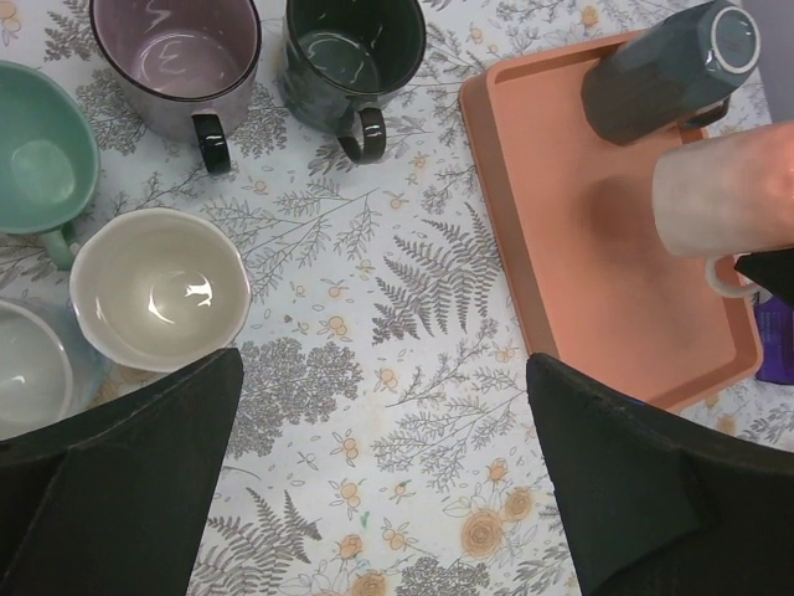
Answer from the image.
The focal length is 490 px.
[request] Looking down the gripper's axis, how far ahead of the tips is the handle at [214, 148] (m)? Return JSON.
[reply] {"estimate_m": 0.166}
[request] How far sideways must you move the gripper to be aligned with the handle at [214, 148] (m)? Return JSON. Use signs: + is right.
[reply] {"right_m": -0.100}
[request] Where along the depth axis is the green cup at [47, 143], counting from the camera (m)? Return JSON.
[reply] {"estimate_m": 0.313}
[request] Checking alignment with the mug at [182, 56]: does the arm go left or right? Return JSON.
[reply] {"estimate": "left"}
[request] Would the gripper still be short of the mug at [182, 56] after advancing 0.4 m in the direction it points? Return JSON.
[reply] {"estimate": false}
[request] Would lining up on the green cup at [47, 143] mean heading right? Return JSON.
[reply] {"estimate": false}
